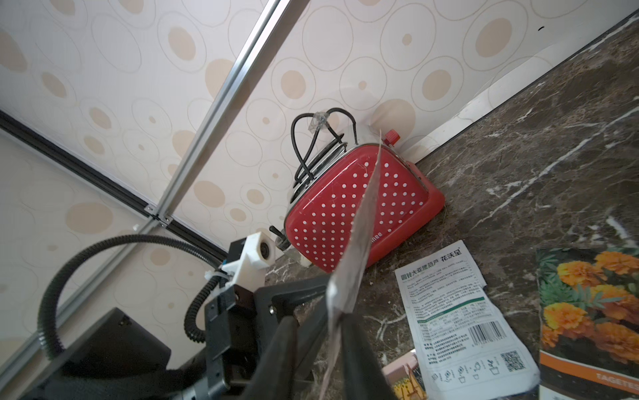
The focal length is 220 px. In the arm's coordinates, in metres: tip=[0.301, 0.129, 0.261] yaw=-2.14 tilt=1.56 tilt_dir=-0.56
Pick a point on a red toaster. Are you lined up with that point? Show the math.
Red toaster: at (331, 181)
Going straight down, the gripper lands: below the picture
Error right in the picture ≈ -0.025 m
Error up in the picture ≈ 0.275 m
Picture right, in the arm's axes = (cos(yaw), sin(yaw)) = (cos(-2.14), sin(-2.14)) = (-0.539, -0.842)
Picture up, in the arm's axes = (-sin(yaw), cos(yaw)) = (0.842, -0.539)
Move = error right × picture right + error up × picture up = -0.025 × (-0.539, -0.842) + 0.275 × (0.842, -0.539) = (0.245, -0.127) m
New position = tip + move = (0.301, 0.129) + (0.245, -0.127) = (0.546, 0.002) m
Length of the move = √(0.245² + (-0.127)²) = 0.276 m
Lined up (within 0.02 m)? 0.276 ≥ 0.02, so no
